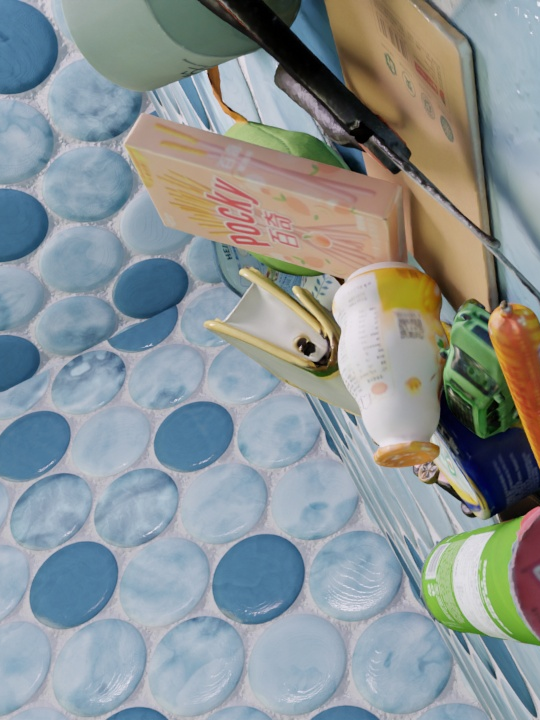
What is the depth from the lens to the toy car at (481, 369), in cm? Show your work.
Edge pixels: (462, 304), (498, 434)
Real span parallel to the image plane: about 6.8 cm
Span in pixels = sqrt((498 - 462)^2 + (434 - 304)^2) = 135 px
Focal length: about 920 px
Distance from the camera = focal length * real span / span in pixels = 920 * 6.8 / 135 = 46.3 cm
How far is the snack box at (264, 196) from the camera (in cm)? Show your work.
Edge pixels: (126, 153), (405, 232)
Real span parallel to the image plane: about 16.7 cm
Span in pixels = sqrt((405 - 126)^2 + (232 - 153)^2) = 290 px
Distance from the camera = focal length * real span / span in pixels = 920 * 16.7 / 290 = 53.0 cm
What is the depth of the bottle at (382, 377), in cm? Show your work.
Edge pixels: (383, 263), (404, 468)
Real span parallel to the image plane: about 11.3 cm
Span in pixels = sqrt((404 - 383)^2 + (468 - 263)^2) = 206 px
Distance from the camera = focal length * real span / span in pixels = 920 * 11.3 / 206 = 50.5 cm
